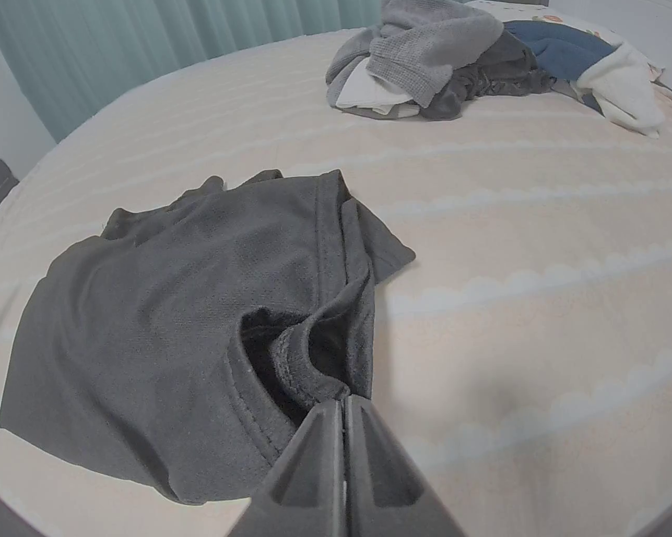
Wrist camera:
Roughly how much farther back than the spot at (x=521, y=153) is the spot at (x=203, y=132)? In meters, please. Format: JSON Answer: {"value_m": 0.133}
which is nearer, the spot at (x=363, y=132) or the spot at (x=223, y=366)
Format: JSON Answer: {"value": "spot at (x=223, y=366)"}
At what distance from the camera does the spot at (x=273, y=160) appear? In meters, please. Format: JSON Answer: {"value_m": 0.263}
